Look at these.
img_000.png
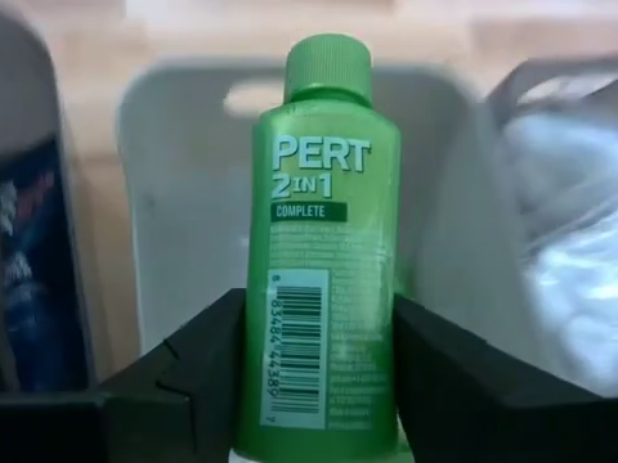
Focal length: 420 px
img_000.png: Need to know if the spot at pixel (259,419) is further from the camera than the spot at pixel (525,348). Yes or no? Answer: No
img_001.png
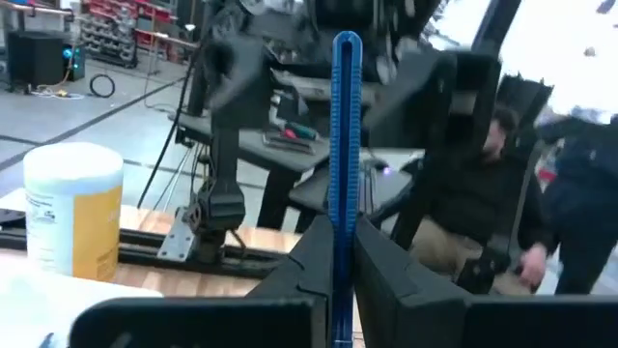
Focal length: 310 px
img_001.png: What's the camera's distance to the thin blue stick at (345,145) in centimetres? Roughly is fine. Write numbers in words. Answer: Nine centimetres
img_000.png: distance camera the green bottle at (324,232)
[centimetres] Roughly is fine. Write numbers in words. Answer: Nine centimetres
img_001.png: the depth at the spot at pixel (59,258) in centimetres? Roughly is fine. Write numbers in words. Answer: Forty centimetres
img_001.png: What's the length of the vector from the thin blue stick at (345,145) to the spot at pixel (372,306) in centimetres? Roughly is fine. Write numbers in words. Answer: Five centimetres
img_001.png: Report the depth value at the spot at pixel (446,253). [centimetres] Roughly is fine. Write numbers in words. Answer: Eighty centimetres
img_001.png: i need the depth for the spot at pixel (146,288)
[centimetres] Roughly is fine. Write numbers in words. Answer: Fifty-one centimetres
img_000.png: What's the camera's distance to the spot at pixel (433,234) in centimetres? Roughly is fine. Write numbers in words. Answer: Twenty centimetres
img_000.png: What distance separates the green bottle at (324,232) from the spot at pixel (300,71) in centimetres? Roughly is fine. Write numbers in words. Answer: Four centimetres
